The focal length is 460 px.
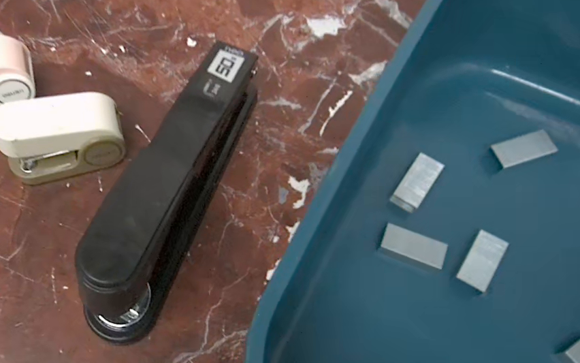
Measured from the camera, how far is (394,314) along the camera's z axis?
0.766ft

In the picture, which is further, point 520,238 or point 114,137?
point 520,238

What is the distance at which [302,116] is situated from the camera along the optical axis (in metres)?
0.279

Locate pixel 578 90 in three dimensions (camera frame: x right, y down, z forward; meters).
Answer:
(0.134, -0.038, 0.301)

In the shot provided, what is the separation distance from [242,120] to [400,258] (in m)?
0.102

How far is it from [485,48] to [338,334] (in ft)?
0.524

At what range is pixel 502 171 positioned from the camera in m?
0.275

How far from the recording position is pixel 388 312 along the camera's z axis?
23.3cm

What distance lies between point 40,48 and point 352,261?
219mm

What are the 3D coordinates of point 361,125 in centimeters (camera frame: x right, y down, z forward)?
(2.2, -1.7, 18.7)

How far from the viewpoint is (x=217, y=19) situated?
0.984ft

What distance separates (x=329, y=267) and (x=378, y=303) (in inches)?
1.03

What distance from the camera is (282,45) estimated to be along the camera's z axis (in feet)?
0.976

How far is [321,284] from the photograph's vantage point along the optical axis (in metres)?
0.233

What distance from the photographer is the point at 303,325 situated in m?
0.223

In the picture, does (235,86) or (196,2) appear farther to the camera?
(196,2)

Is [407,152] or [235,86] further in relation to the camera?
[407,152]

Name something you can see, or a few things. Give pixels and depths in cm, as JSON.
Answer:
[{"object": "blue tray", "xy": [260, 333], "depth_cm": 15.1}, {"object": "black stapler", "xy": [165, 199], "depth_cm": 18.1}, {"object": "staples", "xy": [481, 260], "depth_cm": 24.9}]
